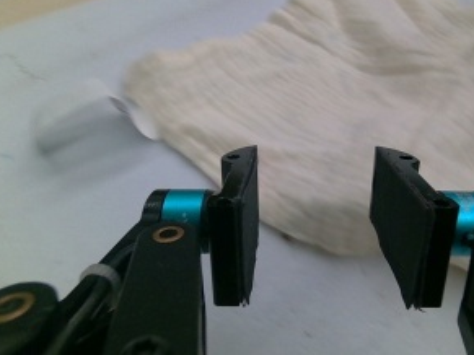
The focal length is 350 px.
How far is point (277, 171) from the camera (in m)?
0.194
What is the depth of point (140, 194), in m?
0.177
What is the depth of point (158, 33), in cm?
26.1
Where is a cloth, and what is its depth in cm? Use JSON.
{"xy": [425, 103], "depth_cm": 24.6}
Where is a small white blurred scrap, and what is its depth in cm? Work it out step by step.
Position in the image: (75, 124)
Opposite edges: (33, 119), (136, 107)
Size in pixels = sqrt((136 - 33)^2 + (119 - 107)^2) = 104 px
Real size ≈ 5.7 cm
Distance = focal length * real size / size in pixels = 350 * 5.7 / 104 = 19.2 cm
